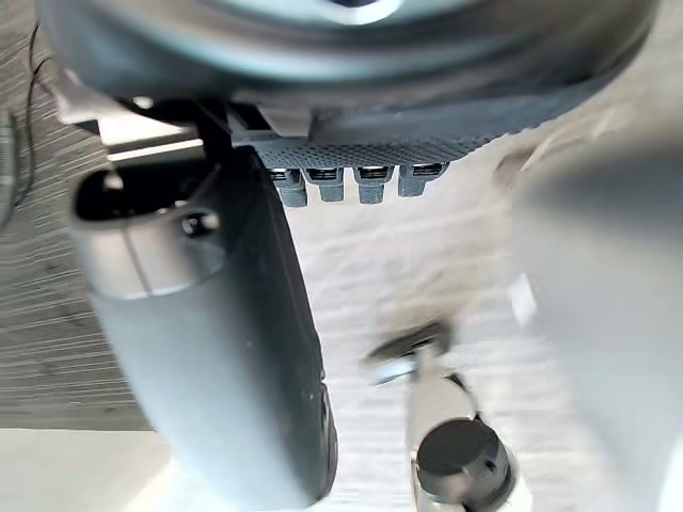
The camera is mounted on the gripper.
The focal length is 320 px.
What's the distance from my viewpoint to pixel column 360, row 416? Reply in plain English.
Answer:
Pixel column 360, row 416 appears at a camera distance of 0.800m.
What's the distance from my viewpoint to pixel column 306, row 397? Reply in plain English.
Answer:
Pixel column 306, row 397 appears at a camera distance of 0.077m.
What's the distance from my viewpoint to pixel column 65, row 313? Reply in plain English.
Answer:
Pixel column 65, row 313 appears at a camera distance of 0.971m.
What's the distance from my viewpoint to pixel column 59, row 144? Reply in plain English.
Answer:
Pixel column 59, row 144 appears at a camera distance of 0.825m.
What's the distance from my viewpoint to pixel column 299, row 368? Reply in plain English.
Answer:
Pixel column 299, row 368 appears at a camera distance of 0.073m.
What's the distance from my viewpoint to pixel column 69, row 396? Reply in plain English.
Answer:
Pixel column 69, row 396 appears at a camera distance of 1.065m.
